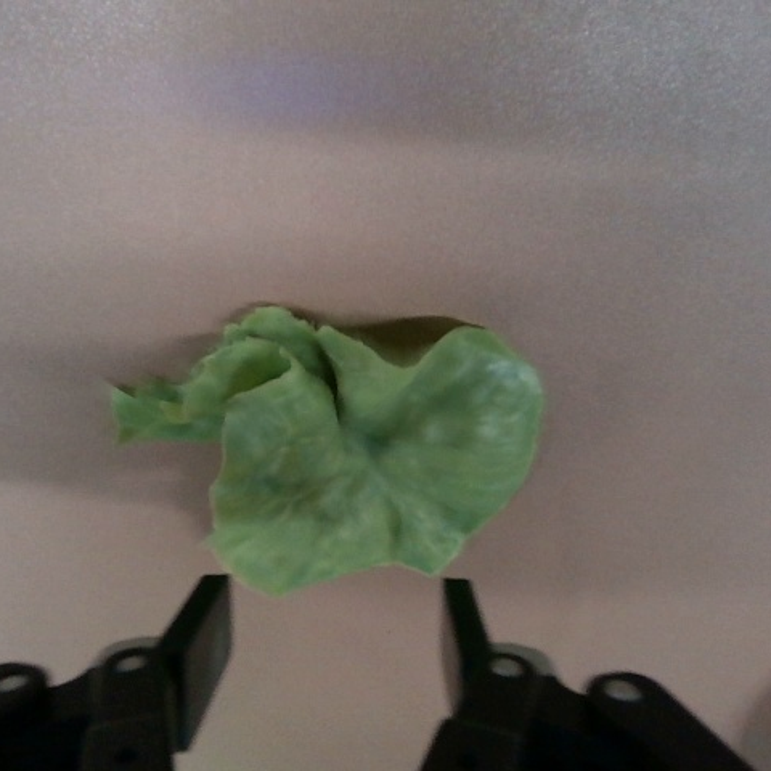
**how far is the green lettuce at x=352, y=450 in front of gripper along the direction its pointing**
approx. 26 mm

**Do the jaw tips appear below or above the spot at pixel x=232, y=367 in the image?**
below

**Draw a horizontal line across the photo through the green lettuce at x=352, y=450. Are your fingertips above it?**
no

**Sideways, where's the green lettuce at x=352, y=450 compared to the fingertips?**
right: 4 mm

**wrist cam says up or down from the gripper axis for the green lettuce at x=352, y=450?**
up

